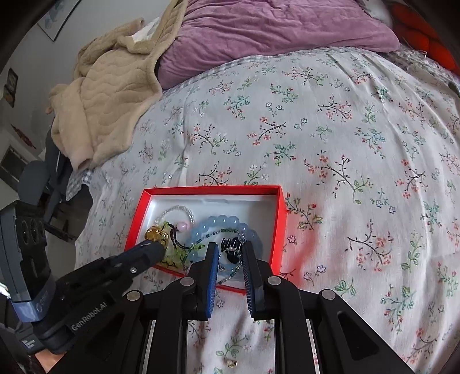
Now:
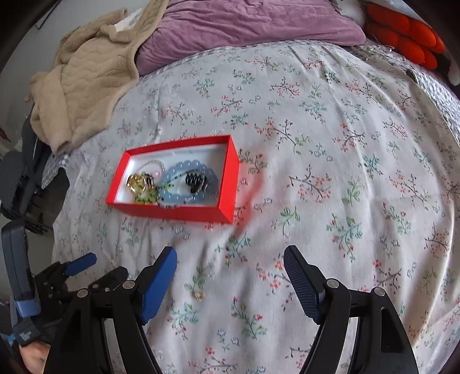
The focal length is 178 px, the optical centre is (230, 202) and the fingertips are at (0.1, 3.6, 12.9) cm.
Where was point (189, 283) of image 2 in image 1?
[221, 350]
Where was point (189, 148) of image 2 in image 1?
[224, 197]
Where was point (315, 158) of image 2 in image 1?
[377, 210]
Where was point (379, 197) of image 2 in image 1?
[436, 255]
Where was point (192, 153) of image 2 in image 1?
[228, 203]
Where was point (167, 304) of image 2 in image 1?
[195, 366]
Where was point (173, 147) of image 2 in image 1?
[204, 193]
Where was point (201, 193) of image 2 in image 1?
[241, 263]
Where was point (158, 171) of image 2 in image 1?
[185, 223]
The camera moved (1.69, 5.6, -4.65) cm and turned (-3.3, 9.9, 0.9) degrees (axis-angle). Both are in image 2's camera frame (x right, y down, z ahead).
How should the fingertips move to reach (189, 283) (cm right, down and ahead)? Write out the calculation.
Match in image 1: (221, 350)
Lens distortion: too large to triangulate
Estimated depth ≈ 19.6 cm
Right of the camera ≈ -5.0 cm
Down from the camera ≈ 9.8 cm
From the fingertips = (right, down, depth) - fingertips = (-5.0, 9.8, 19.6) - (0.1, 3.6, 12.9) = (-5.1, 6.2, 6.7) cm
Is that point where the fingertips would close? no
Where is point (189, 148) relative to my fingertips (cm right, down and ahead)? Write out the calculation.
Match in image 1: (224, 197)
Lens distortion: too large to triangulate
Estimated depth ≈ 22.4 cm
Right of the camera ≈ -5.5 cm
Down from the camera ≈ -7.2 cm
From the fingertips = (right, down, depth) - fingertips = (-5.5, -7.2, 22.4) - (0.1, 3.6, 12.9) = (-5.6, -10.8, 9.5) cm
Is that point where the fingertips would close? no
